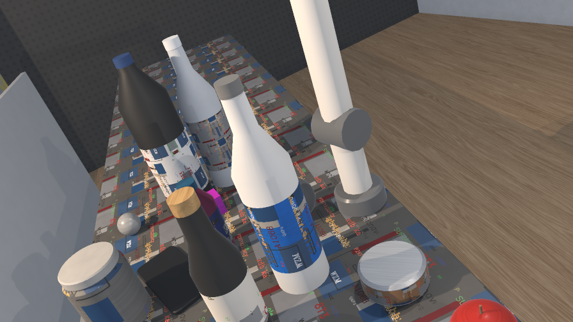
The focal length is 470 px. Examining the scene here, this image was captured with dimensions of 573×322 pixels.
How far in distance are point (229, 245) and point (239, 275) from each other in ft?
0.112

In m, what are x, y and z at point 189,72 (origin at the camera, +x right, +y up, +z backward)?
(-0.175, 0.160, -0.840)

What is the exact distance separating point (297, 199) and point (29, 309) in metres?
1.014

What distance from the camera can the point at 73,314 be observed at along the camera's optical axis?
4.789ft

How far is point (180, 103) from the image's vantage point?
85.3cm

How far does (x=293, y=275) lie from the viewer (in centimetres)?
60.9

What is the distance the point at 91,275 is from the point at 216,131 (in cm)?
35.9

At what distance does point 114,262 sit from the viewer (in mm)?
633

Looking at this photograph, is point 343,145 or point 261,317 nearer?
point 261,317

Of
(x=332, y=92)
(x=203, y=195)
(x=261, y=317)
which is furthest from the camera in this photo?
(x=203, y=195)

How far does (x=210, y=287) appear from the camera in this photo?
0.495m

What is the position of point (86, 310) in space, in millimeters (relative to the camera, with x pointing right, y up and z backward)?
(-268, -201, -626)

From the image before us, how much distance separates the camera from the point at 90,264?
2.064ft

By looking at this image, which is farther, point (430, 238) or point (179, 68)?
point (179, 68)

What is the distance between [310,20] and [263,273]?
1.188ft

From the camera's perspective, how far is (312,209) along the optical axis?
2.448 ft

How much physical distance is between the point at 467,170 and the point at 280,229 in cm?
156.3

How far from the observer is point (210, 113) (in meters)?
0.860

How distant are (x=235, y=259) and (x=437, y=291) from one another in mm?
249

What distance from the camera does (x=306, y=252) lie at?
1.961 feet

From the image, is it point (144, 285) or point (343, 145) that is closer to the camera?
point (343, 145)

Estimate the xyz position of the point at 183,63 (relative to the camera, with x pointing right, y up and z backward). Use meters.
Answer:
(-0.183, 0.174, -0.831)

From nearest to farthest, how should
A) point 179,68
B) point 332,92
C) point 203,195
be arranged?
point 332,92 → point 203,195 → point 179,68
